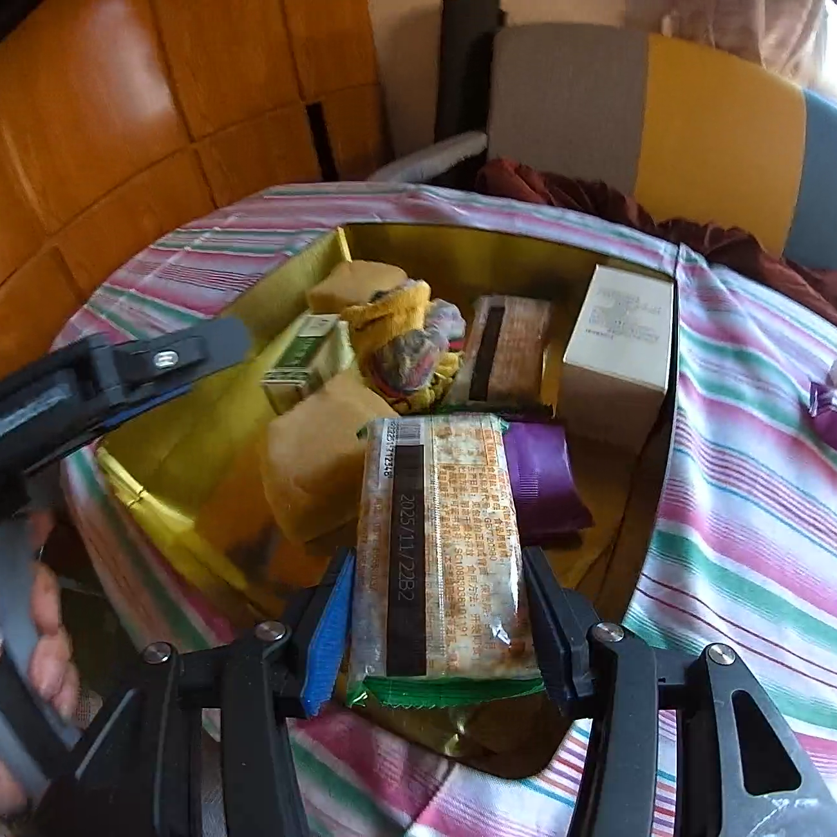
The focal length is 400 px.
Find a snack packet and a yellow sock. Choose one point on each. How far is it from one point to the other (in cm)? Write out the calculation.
Snack packet: pixel (446, 548), depth ≈ 11.0 cm
Yellow sock: pixel (391, 322), depth ≈ 19.0 cm
Offset in the image plane ≈ 9.5 cm
Depth offset = 19.0 - 11.0 = 8.0 cm
Distance = √(offset in the image plane² + depth offset²) = √(9.5² + 8.0²) = 12.4 cm
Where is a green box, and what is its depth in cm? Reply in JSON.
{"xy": [304, 361], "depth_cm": 21.6}
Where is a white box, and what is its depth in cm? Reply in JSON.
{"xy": [623, 342], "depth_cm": 17.0}
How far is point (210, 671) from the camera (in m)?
0.065
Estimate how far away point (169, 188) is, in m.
0.584
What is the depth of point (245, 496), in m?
0.211
